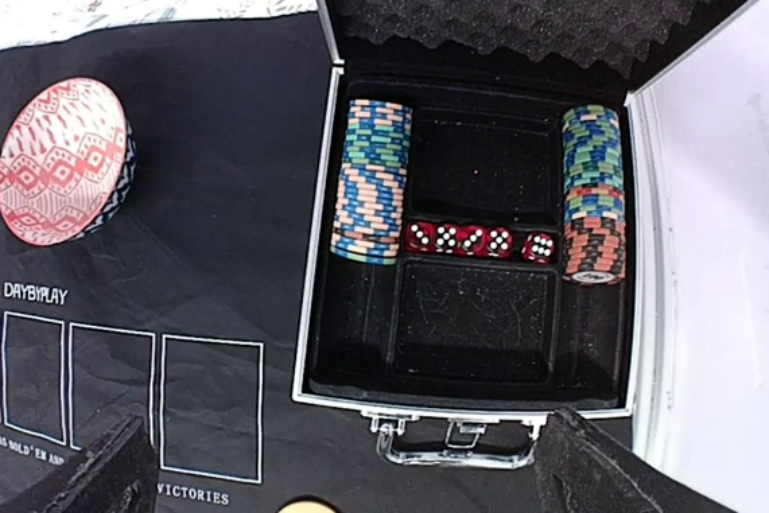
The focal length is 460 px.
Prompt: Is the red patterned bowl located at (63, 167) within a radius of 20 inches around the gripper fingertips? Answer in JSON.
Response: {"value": true}

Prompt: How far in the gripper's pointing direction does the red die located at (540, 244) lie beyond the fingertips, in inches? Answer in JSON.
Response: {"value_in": 6.4}

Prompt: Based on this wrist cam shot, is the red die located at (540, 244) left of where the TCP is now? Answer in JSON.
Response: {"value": false}

